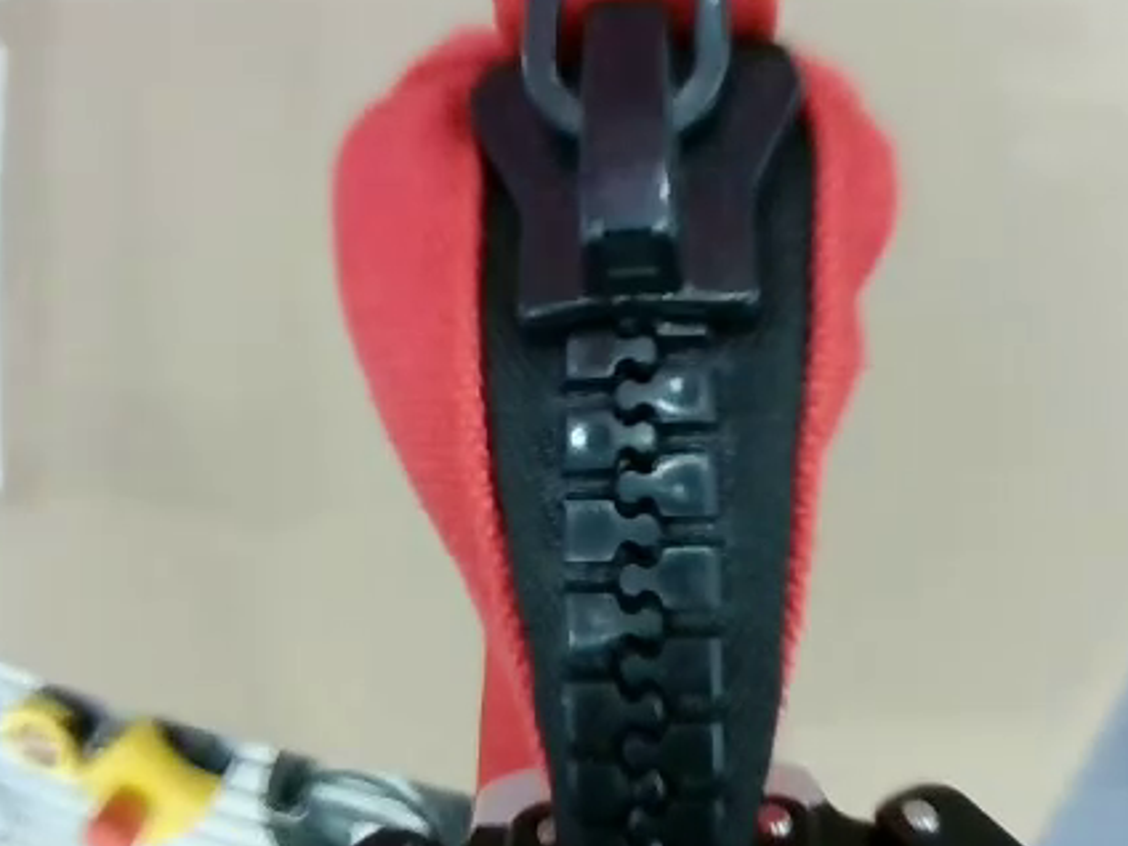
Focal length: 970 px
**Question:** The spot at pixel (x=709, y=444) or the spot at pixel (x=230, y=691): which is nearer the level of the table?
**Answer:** It's the spot at pixel (x=230, y=691).

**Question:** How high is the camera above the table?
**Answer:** It's 32.0 centimetres up.

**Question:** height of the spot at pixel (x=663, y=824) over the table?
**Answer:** It's 25.8 centimetres up.

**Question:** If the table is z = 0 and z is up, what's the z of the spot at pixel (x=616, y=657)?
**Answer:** Its height is 25.5 centimetres.

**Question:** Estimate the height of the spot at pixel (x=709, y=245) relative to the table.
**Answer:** It's 24.3 centimetres up.

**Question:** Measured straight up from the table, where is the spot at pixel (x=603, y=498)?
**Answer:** Its height is 25.2 centimetres.

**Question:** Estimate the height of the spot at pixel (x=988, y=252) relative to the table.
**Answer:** It's 0.0 centimetres up.

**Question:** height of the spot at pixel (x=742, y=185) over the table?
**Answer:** Its height is 23.8 centimetres.

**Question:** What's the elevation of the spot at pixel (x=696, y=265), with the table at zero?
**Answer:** It's 24.5 centimetres up.

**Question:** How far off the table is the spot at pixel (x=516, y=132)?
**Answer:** Its height is 23.3 centimetres.

